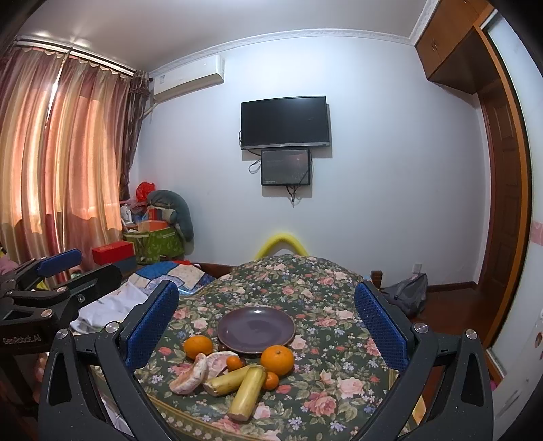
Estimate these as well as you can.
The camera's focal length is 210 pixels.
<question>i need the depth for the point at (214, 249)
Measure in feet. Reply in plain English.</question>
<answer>Depth: 6.4 feet.</answer>
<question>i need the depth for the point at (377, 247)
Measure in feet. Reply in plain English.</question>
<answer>Depth: 5.2 feet.</answer>
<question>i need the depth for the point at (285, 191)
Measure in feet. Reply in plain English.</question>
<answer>Depth: 5.6 feet.</answer>
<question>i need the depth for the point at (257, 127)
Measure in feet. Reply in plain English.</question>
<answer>Depth: 5.2 feet.</answer>
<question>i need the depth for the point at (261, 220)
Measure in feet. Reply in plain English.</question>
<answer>Depth: 5.9 feet.</answer>
